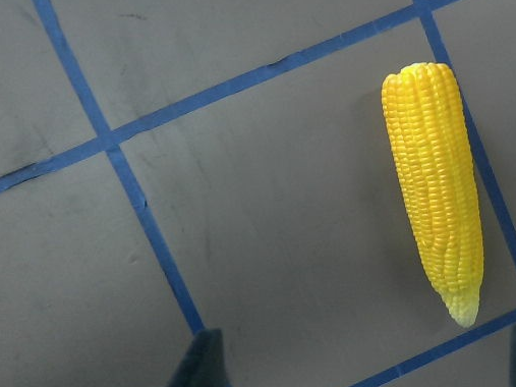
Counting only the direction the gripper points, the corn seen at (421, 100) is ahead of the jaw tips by 15.5cm.
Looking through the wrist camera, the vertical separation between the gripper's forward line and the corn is 8.6cm up.
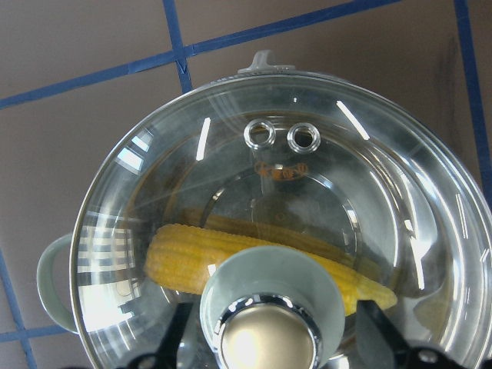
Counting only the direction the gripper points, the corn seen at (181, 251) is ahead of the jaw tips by 8.7cm.
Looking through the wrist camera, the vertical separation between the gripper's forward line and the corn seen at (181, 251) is 0.4cm up.
